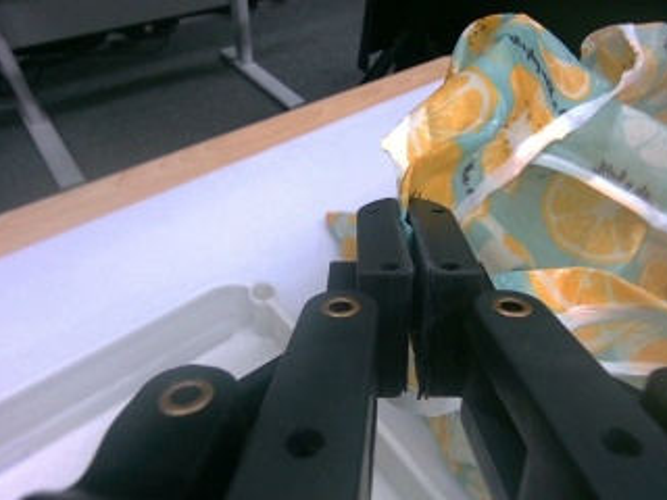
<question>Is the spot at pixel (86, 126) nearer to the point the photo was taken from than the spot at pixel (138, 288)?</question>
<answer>No</answer>
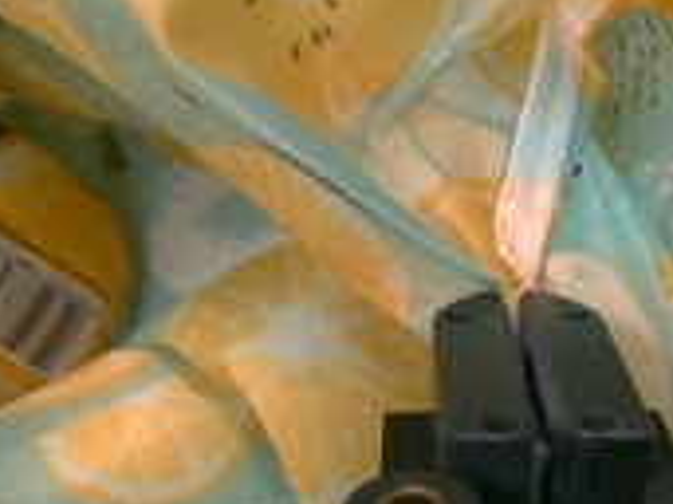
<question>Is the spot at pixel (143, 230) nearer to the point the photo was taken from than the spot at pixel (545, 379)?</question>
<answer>No</answer>
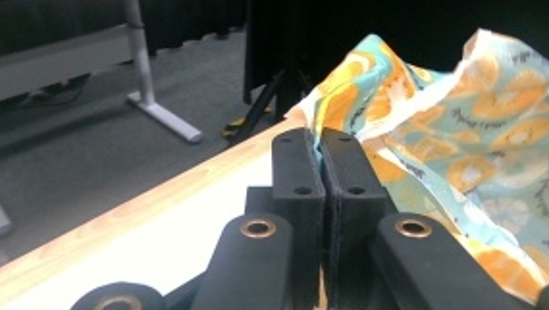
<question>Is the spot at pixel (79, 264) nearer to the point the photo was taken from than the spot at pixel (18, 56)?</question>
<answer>Yes</answer>
